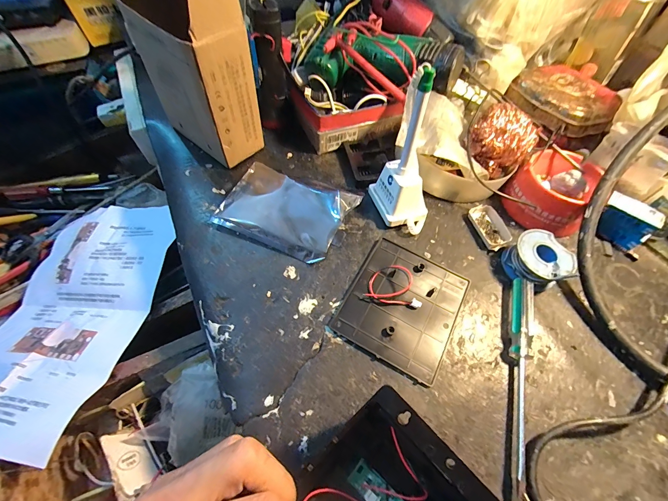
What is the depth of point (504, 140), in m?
0.297
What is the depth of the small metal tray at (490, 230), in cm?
31.8
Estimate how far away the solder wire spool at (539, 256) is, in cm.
28.7
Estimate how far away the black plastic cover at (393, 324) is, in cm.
26.7
